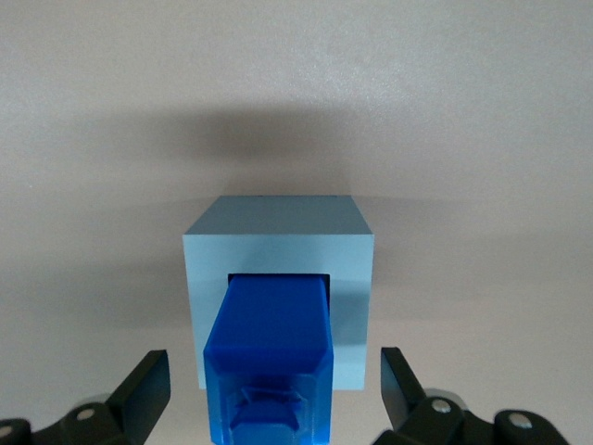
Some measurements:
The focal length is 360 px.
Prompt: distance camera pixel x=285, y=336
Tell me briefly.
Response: Maybe 12.9 cm.

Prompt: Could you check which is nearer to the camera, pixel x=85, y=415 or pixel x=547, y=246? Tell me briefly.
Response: Pixel x=85, y=415 is nearer.

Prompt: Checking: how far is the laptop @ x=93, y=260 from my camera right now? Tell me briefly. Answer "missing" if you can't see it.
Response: missing

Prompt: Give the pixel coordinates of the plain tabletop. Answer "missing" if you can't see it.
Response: x=296, y=83

